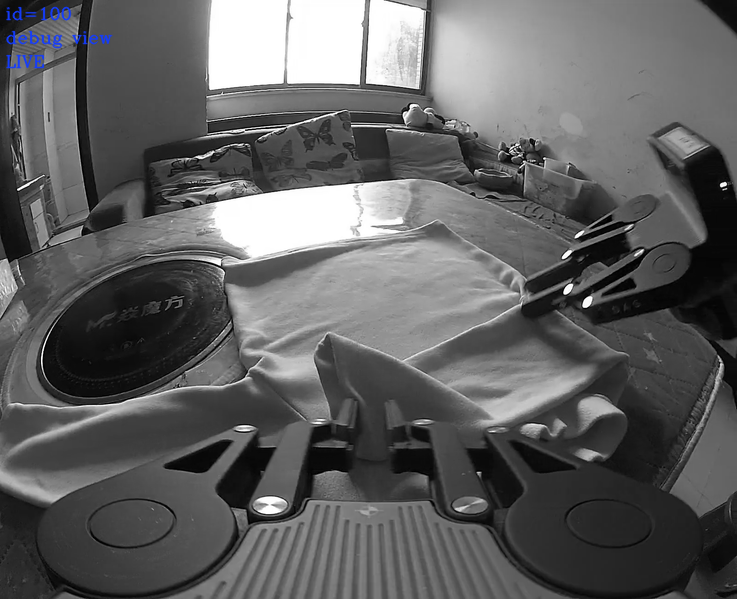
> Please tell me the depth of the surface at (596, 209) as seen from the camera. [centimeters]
Close to 171.5cm.
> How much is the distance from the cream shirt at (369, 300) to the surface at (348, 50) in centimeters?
My estimate is 304.2cm.
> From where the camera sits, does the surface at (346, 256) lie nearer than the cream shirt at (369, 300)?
no
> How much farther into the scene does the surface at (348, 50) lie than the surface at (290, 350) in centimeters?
Approximately 200.9cm.
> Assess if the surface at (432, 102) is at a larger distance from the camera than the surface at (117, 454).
yes
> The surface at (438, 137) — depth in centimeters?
Estimated at 211.0cm.
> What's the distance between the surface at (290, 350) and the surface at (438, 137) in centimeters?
The distance is about 236.0cm.
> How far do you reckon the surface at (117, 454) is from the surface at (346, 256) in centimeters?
The distance is about 28.7cm.
